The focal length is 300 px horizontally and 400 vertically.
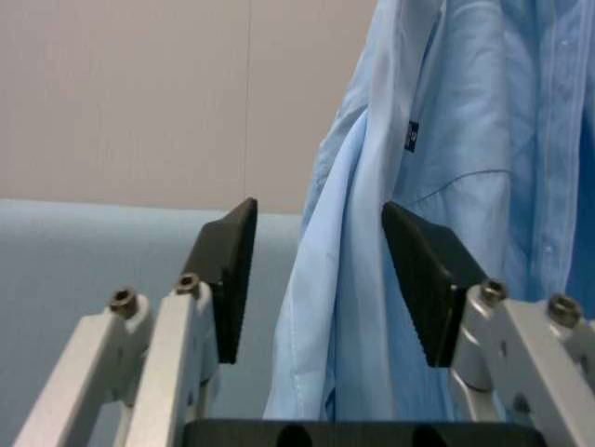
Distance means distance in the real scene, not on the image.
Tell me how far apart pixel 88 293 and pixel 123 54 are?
1.058 ft

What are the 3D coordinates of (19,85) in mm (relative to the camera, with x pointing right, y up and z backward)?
(-485, 186, -532)

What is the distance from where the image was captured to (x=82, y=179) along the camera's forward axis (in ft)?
1.823

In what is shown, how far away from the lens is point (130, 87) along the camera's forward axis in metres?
0.552

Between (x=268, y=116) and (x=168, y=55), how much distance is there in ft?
0.649

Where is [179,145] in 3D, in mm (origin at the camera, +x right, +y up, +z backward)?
(-215, 113, -568)

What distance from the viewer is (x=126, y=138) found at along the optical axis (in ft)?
1.833

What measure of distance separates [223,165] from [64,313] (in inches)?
12.14

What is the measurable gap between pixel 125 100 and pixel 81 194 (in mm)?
154

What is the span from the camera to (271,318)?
0.473 meters

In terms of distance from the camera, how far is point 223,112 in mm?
567

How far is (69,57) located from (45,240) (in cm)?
25.9

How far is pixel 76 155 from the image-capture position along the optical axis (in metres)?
0.552

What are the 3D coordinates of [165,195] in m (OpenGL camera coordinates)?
(-0.243, 0.043, -0.571)

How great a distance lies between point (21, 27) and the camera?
1.736 feet

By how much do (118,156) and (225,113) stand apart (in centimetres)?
20.8

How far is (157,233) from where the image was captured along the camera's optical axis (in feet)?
1.544

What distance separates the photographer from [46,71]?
53.6 centimetres
